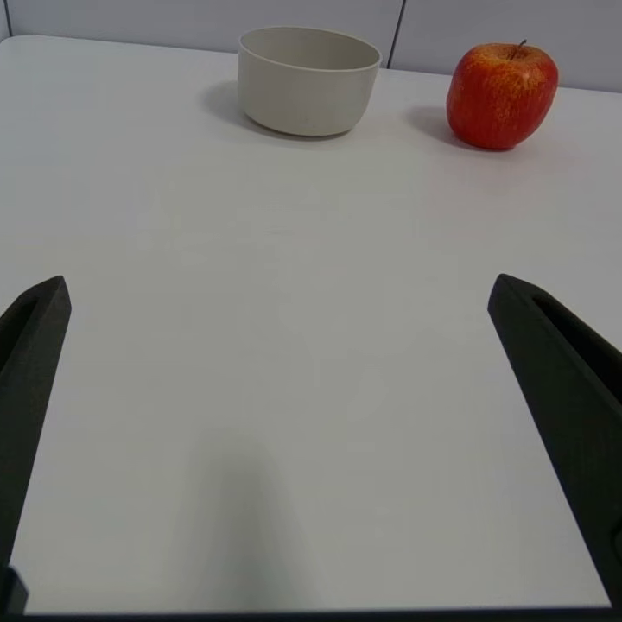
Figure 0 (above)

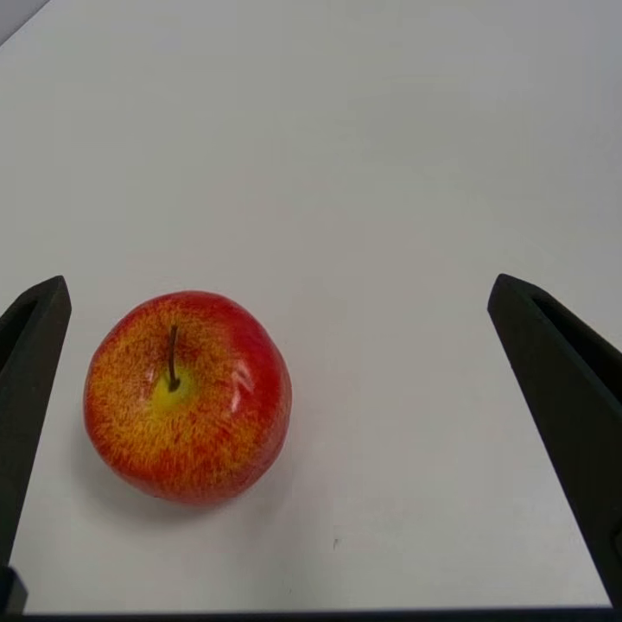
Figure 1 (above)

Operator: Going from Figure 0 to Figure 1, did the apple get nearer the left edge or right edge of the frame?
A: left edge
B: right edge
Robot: A
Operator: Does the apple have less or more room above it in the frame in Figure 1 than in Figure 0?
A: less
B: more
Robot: B
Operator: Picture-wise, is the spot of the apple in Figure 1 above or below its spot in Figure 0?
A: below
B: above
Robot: A
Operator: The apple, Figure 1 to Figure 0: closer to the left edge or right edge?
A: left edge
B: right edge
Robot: B
